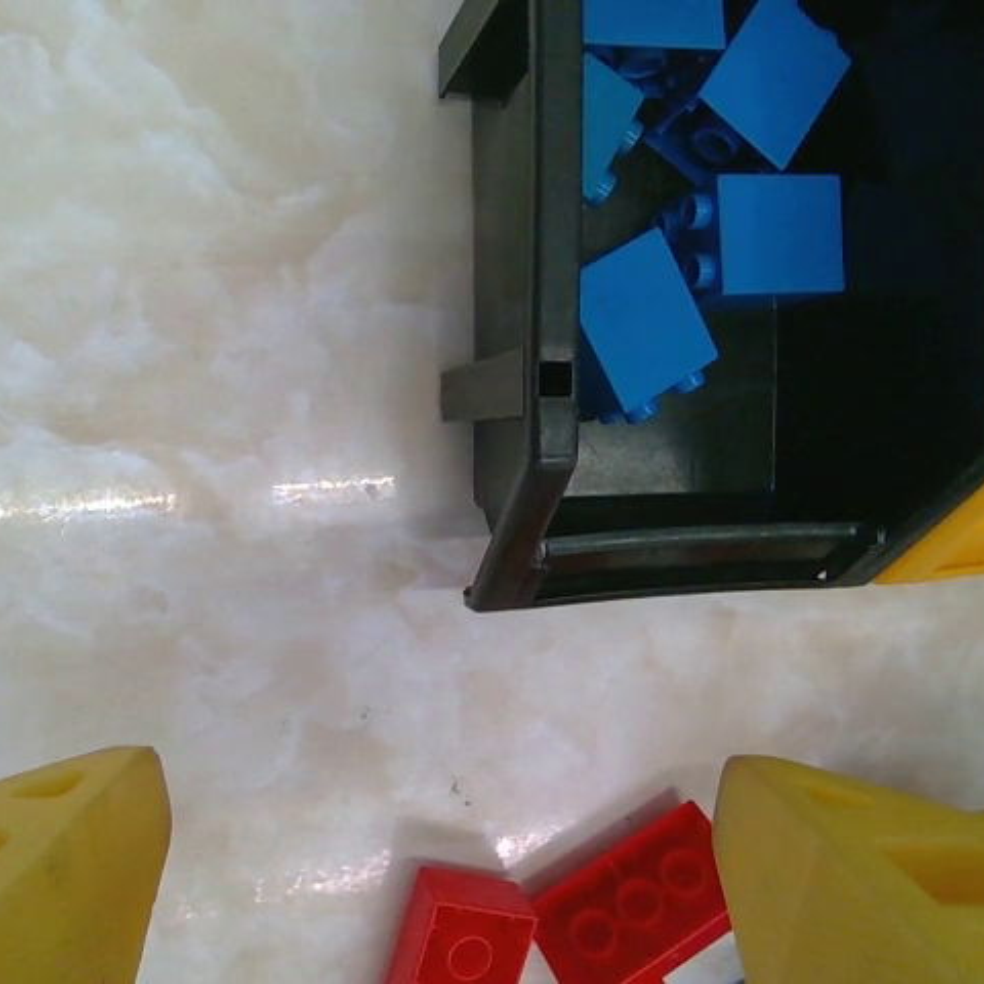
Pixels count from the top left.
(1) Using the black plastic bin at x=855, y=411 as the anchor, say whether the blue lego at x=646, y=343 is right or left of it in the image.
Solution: left
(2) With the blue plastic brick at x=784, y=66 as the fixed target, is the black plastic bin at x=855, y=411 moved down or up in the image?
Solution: up
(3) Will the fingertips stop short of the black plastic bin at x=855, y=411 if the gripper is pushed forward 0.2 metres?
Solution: Nope.
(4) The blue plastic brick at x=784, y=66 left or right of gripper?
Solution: right
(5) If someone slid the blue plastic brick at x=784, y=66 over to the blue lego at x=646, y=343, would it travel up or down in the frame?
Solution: down
